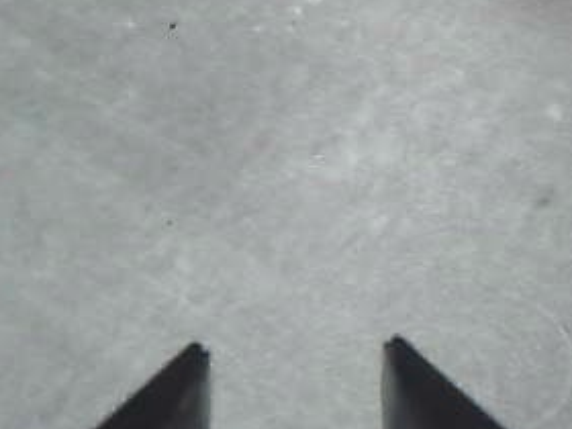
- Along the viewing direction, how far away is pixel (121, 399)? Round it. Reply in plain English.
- Close to 37 cm.
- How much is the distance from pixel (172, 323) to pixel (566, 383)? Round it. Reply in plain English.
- Roughly 15 cm in a straight line.
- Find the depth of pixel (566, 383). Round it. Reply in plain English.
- It's about 34 cm away.
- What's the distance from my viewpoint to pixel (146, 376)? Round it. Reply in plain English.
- 37 cm or so.
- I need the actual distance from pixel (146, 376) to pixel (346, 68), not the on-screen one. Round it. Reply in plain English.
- It comes to 16 cm.
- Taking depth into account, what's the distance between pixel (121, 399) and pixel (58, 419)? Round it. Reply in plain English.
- I'd say 3 cm.
